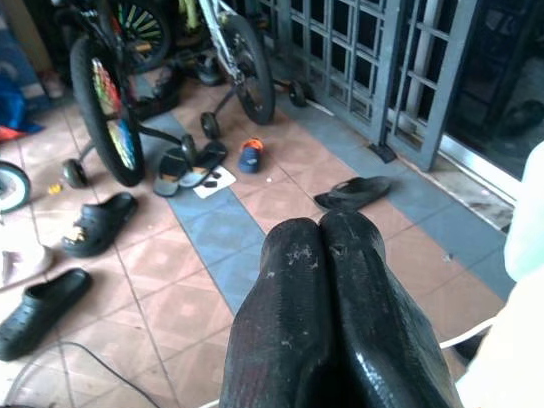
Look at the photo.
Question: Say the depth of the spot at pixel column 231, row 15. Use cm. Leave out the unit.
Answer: 134.1

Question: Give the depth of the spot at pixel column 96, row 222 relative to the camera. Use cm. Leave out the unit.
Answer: 111.4

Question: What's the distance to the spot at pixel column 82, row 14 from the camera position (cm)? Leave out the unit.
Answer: 118.0

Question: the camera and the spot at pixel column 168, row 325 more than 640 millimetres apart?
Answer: Yep.

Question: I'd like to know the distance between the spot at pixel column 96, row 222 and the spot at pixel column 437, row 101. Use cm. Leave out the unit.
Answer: 96.9

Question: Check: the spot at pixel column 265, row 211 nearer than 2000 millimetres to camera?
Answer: Yep.

